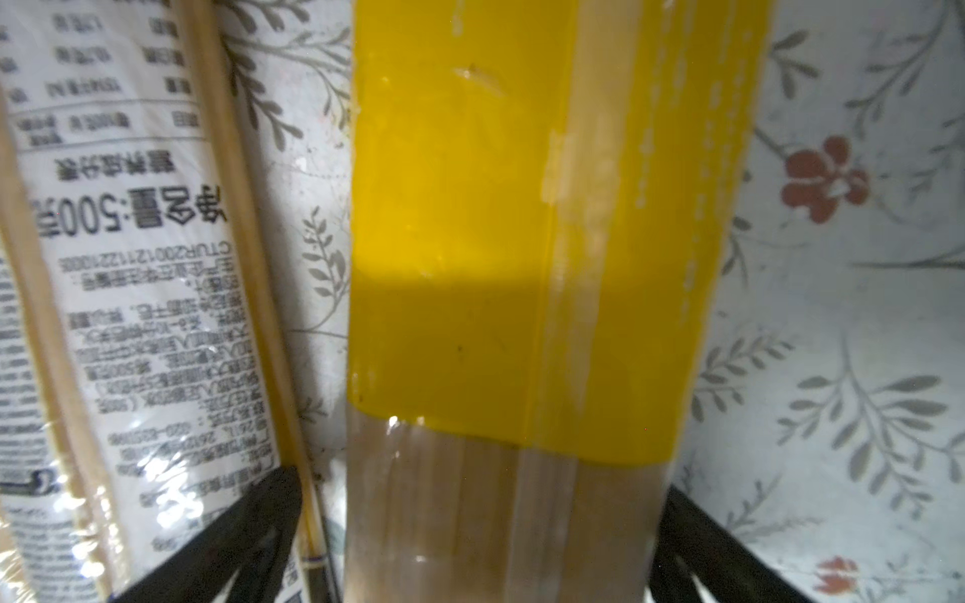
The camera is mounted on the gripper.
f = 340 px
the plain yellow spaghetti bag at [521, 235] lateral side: right
